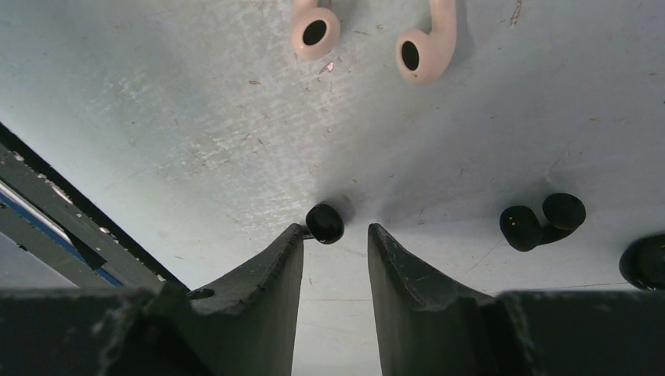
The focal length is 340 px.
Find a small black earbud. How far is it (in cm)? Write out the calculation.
Pixel: (325, 223)
Edges: (316, 205), (334, 242)
Span in pixels = sqrt((334 - 316)^2 + (242 - 205)^2) = 41 px
Real span ≈ 1.8 cm
Distance from the camera = focal length * real span / span in pixels = 340 * 1.8 / 41 = 14.9 cm
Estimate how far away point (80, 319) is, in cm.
3.3
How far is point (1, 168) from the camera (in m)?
0.209
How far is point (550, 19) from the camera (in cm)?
8.5
